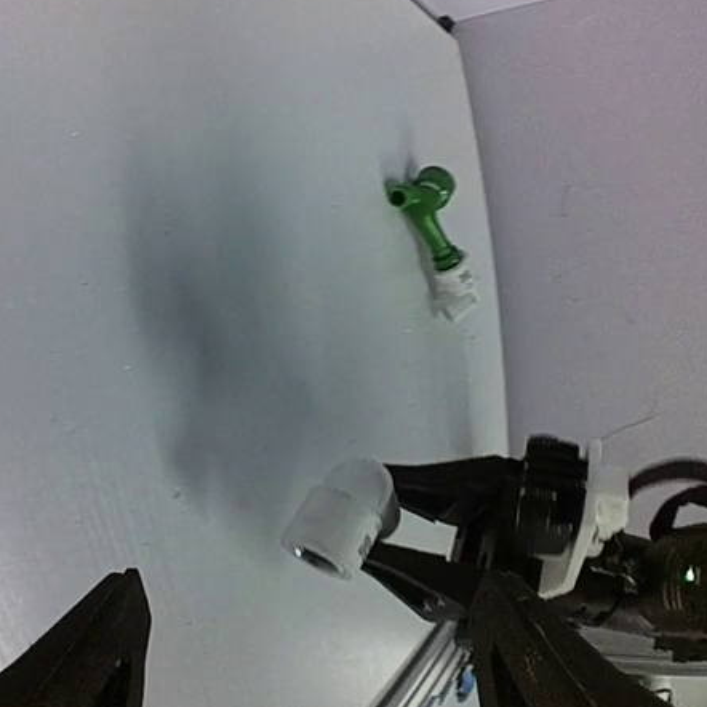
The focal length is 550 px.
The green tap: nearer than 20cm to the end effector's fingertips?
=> Nope.
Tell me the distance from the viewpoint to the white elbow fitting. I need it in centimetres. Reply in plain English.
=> The camera is separated from the white elbow fitting by 23.3cm.
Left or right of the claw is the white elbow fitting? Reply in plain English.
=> Aligning the TCP with the white elbow fitting requires a shift to the right.
